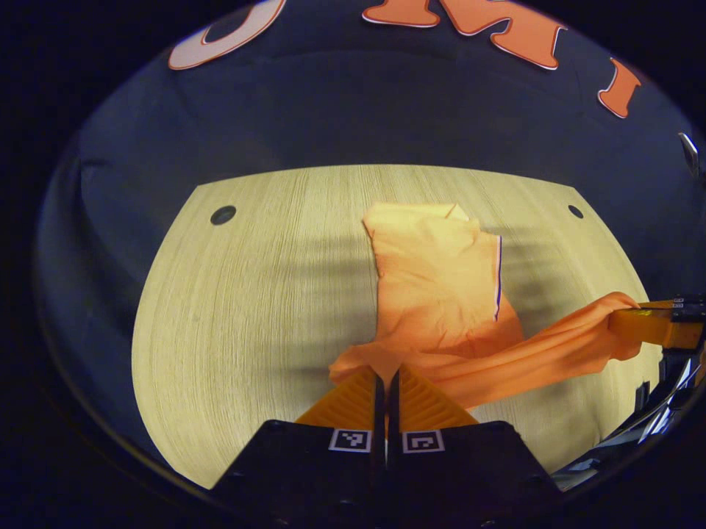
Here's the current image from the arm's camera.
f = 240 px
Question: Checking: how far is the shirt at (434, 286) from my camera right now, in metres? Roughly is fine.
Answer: 0.30 m

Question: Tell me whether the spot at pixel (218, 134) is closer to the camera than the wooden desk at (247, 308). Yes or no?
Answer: no

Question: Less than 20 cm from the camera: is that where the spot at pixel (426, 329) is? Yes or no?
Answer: no

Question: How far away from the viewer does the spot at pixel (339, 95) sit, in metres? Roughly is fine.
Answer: 0.32 m

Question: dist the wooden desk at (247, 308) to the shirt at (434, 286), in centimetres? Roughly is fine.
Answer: 26 cm

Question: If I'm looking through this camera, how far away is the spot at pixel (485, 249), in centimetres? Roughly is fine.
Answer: 33 cm

